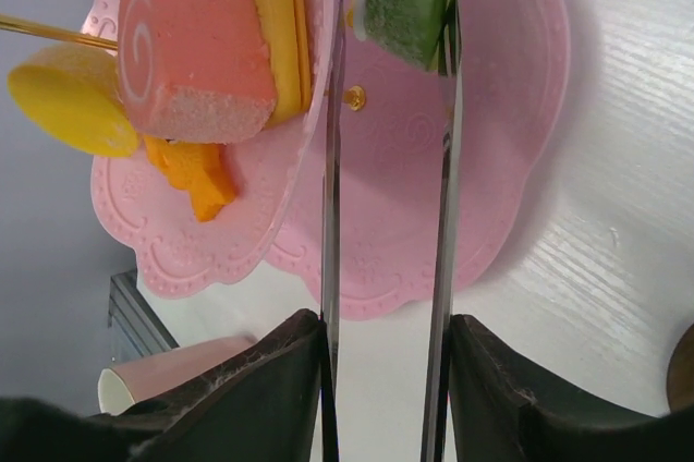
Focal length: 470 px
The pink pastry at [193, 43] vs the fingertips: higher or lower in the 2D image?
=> higher
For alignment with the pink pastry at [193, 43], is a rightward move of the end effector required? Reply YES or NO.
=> NO
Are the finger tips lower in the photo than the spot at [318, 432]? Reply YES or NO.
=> NO
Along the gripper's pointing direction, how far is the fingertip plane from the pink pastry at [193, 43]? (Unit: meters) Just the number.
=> 0.054
